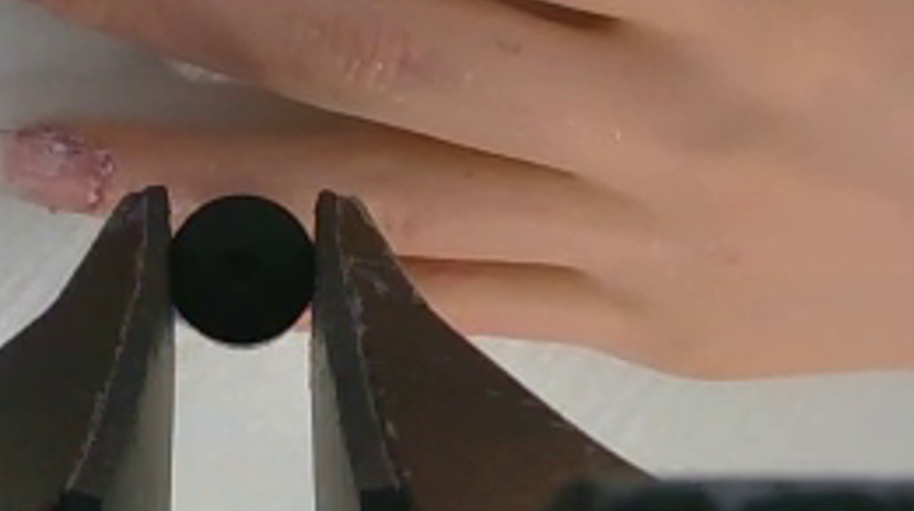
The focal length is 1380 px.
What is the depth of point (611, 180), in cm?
16.8
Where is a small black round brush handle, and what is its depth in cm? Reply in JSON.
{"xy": [246, 274], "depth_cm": 13.9}
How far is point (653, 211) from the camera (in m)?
0.170
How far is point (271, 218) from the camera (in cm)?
14.1
